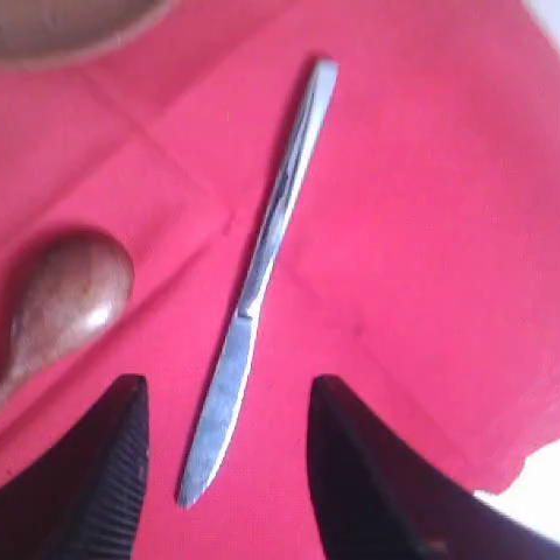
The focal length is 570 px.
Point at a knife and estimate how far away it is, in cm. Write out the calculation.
Position in the image: (222, 405)
Opposite edges: (193, 503), (324, 59)
Apparent span = sqrt((324 - 193)^2 + (503 - 59)^2) = 463 px
Actual span ≈ 19.9 cm
Depth = focal length * actual span / apparent span = 570 * 19.9 / 463 = 24.5 cm
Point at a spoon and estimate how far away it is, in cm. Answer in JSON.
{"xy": [77, 292], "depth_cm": 21.4}
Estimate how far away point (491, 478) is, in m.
0.286
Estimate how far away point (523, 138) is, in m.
0.236
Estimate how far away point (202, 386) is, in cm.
24.9
